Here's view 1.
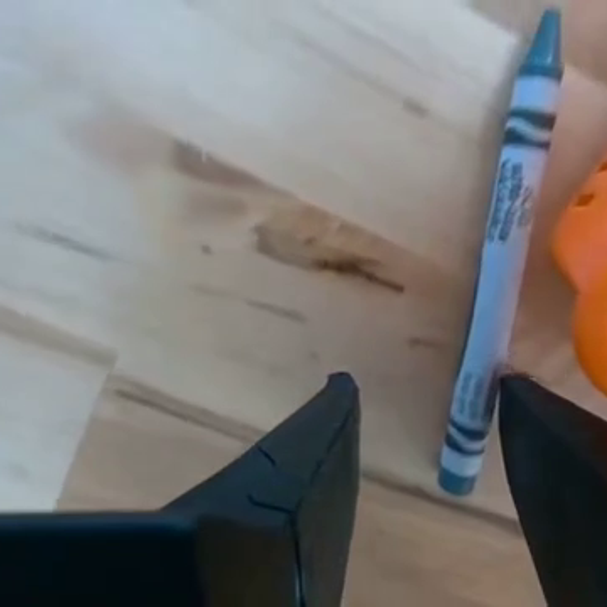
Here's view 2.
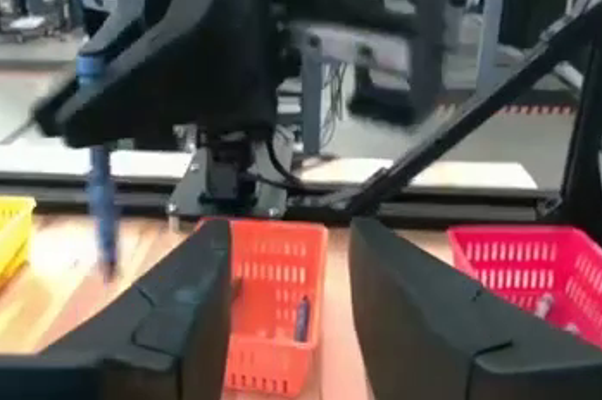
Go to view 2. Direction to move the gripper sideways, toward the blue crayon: left.
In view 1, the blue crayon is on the right.
